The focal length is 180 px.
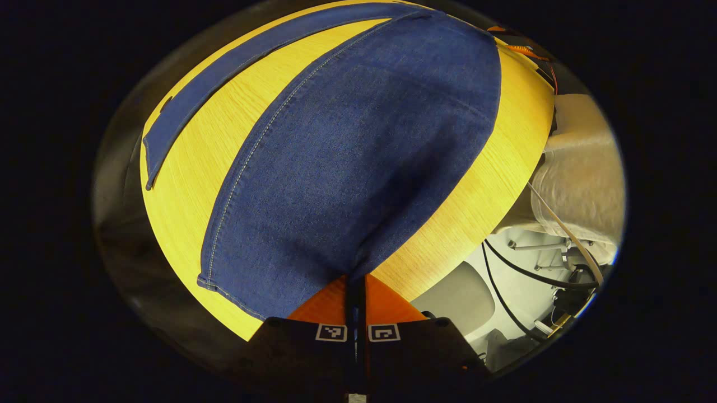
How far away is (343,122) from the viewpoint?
0.400 feet

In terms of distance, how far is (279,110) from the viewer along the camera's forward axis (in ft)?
0.403

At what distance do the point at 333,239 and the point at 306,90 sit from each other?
0.144m

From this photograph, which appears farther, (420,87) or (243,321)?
(243,321)

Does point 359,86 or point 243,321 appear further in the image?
point 243,321

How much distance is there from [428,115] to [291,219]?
0.472 ft

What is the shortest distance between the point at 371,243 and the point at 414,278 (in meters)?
0.062

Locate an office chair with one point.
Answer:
(465, 297)

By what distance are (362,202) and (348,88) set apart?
108mm

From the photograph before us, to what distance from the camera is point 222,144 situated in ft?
0.453

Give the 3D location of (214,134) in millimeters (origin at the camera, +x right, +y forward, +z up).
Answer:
(-160, 137, 89)

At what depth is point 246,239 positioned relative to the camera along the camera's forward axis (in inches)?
5.40

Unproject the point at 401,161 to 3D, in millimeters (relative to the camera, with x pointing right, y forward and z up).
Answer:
(32, 126, 37)

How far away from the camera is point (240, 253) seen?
139 mm

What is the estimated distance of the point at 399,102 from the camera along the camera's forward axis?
0.118 m

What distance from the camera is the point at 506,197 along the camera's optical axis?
130mm

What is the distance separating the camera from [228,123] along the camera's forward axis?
0.135 metres
